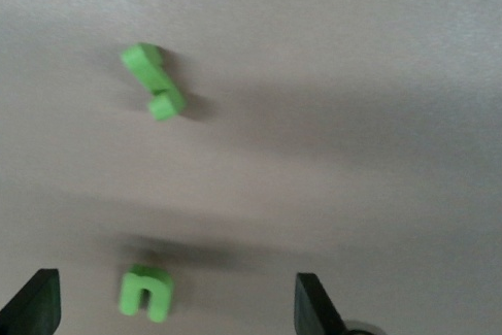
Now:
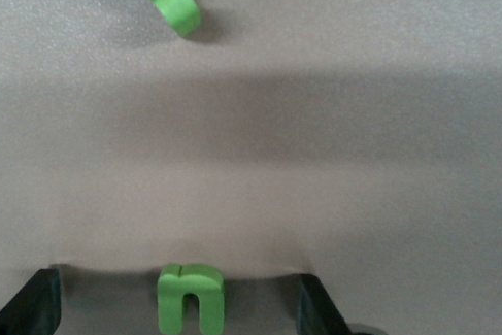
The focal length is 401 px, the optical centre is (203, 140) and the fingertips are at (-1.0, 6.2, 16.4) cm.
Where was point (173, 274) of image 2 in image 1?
[135, 273]
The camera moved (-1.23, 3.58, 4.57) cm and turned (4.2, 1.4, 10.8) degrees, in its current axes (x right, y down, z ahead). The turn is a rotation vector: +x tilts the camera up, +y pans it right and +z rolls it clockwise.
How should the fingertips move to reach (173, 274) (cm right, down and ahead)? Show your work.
Same point in image 1: (135, 273)
Lens distortion: small
Corrected for the turn = (135, 273) rotated by (-4.2, -1.4, -10.8) degrees = (153, 319)
Parallax in y = 319 − 274 = 45 px
Pixels from centre = 319 − 140 = 179 px
Depth = (focal length × move down − pixels from centre × move ahead) / parallax = (401 × 3.58 − 179 × 4.57) / 45 = (1435.58 − 818.03) / 45 = 617.55 / 45 = 13.7 cm
Right of the camera = (x − centre x) × depth / focal length = (173 − 203) × 13.7 / 401 = -1.0 cm
Down from the camera = (y − centre y) × depth / focal length = (274 − 140) × 13.7 / 401 = 4.6 cm
From the fingertips = (right, down, depth) − fingertips = (-1.0, 4.6, 13.7) − (-1.0, 6.2, 16.4) = (0.0, -1.6, -2.7) cm
If I closed now, would that point be between the fingertips? no
